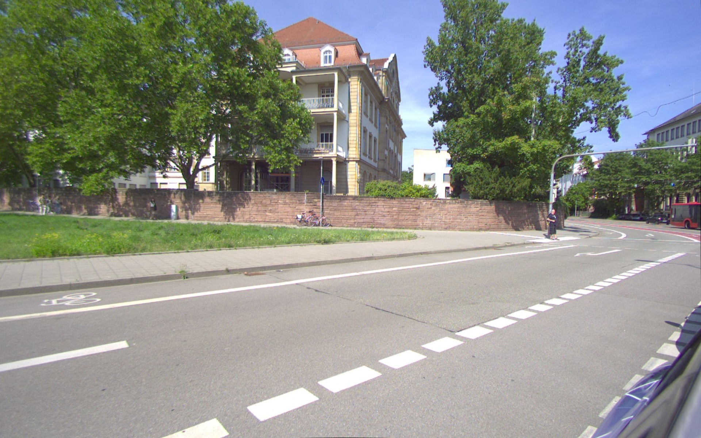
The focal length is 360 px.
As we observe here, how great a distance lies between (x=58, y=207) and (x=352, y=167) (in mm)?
26864

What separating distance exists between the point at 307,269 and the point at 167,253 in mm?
4257

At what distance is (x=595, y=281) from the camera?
836 cm

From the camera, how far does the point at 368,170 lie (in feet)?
139

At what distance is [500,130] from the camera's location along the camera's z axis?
28.8 meters

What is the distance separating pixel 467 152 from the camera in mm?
30125

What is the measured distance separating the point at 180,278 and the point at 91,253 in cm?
339

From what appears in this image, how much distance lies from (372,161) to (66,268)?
39.2 m

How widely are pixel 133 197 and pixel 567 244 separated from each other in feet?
102

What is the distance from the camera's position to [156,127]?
26.7 meters

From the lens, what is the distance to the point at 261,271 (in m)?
9.16

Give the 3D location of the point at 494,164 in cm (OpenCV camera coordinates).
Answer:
(1180, -384, 2873)

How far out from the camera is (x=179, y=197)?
28273 mm

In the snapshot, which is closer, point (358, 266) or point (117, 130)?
point (358, 266)

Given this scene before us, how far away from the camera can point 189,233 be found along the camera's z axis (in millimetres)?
15250

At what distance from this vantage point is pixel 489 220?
90.7ft

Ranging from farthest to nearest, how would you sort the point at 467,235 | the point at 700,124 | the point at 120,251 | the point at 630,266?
1. the point at 700,124
2. the point at 467,235
3. the point at 630,266
4. the point at 120,251

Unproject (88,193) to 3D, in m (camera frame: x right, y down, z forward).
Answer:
(-20.02, -1.61, 28.20)

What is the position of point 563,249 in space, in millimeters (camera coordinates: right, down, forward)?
(9545, 1479, 15881)

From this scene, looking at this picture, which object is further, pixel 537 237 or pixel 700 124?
pixel 700 124

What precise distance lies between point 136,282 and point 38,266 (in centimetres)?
252

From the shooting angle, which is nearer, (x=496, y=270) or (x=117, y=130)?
(x=496, y=270)

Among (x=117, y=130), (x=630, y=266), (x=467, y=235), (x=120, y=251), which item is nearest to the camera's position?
(x=120, y=251)
